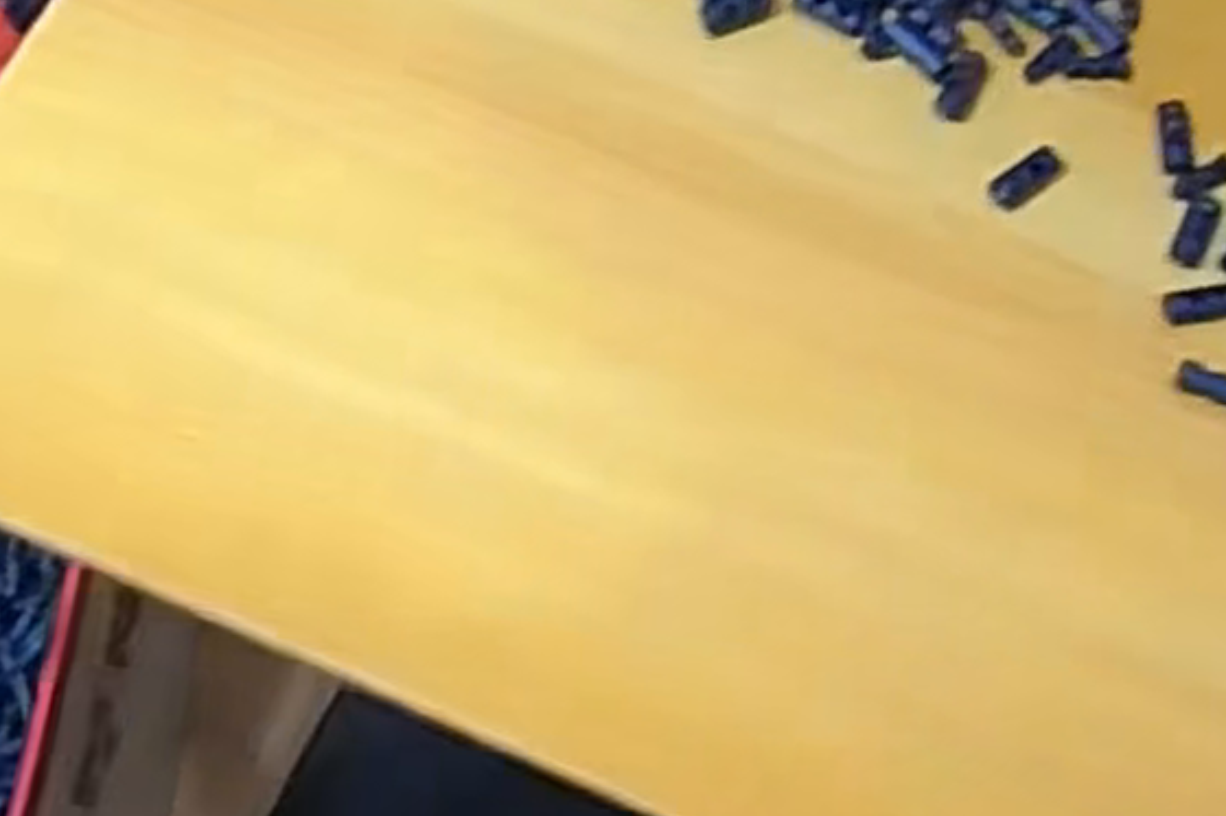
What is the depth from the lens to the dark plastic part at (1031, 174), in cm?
39.6
